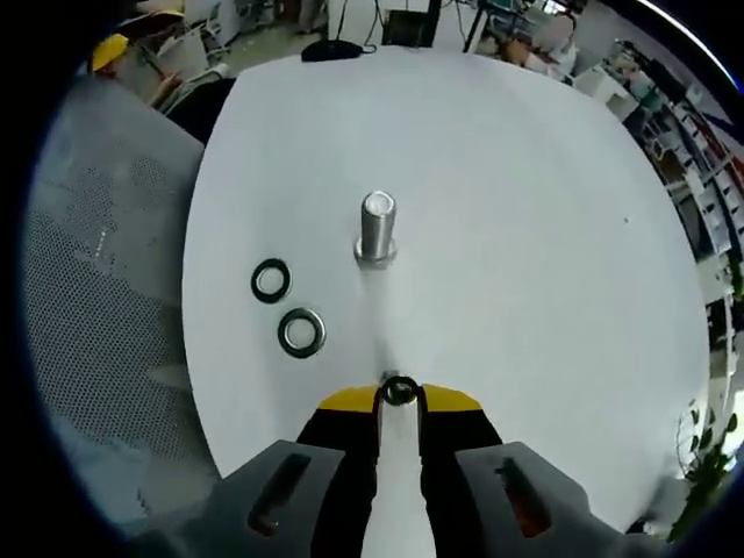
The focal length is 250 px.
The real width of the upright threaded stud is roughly 0.8 inches.
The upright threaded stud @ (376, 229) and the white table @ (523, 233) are 6.3 inches apart.
